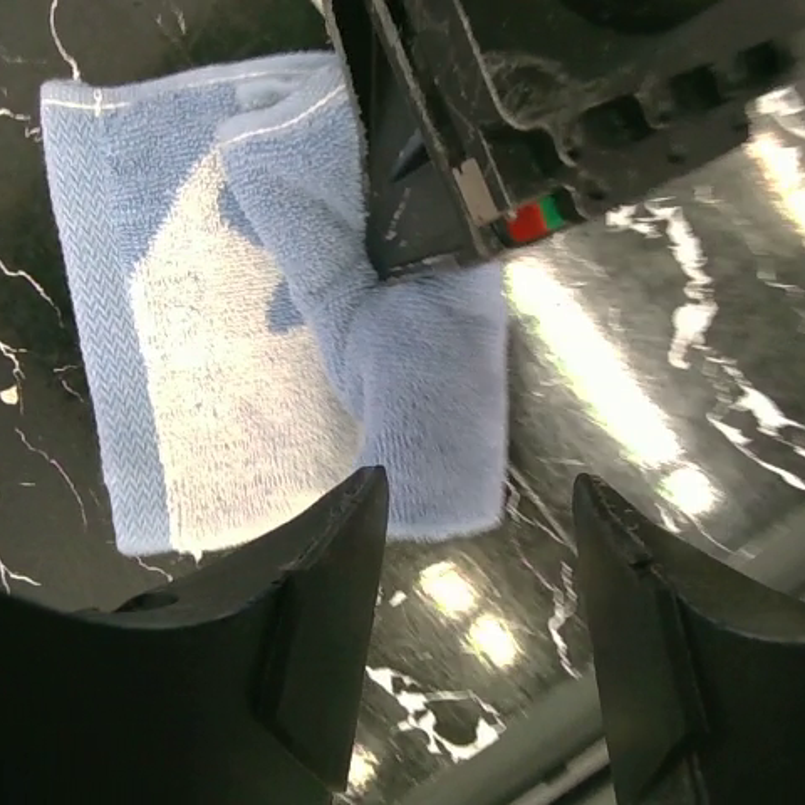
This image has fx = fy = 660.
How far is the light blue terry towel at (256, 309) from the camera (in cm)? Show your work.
Real span ≈ 12.0 cm
Edges: (79, 330), (502, 280)
Span in the image = √((502 − 79)² + (330 − 280)²) = 426 px
Depth = focal length × real span ÷ span in the image = 660 × 12.0 ÷ 426 = 18.6 cm
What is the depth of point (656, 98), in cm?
10.1
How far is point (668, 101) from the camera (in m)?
0.10
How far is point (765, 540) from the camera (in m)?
0.23
